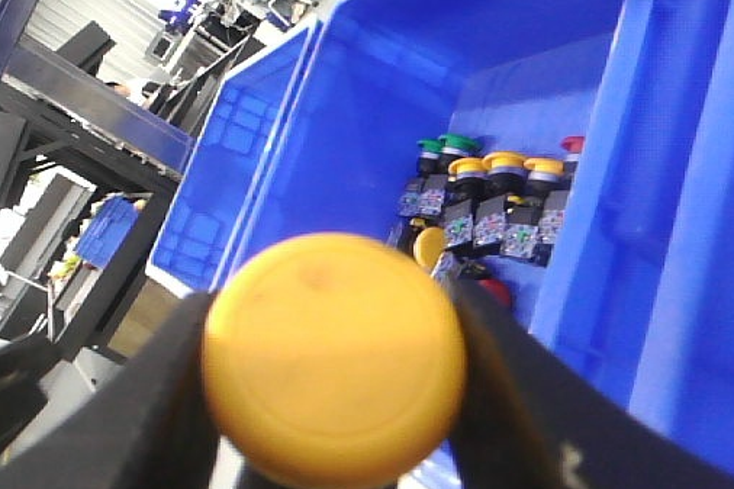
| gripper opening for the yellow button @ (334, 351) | 37 millimetres |
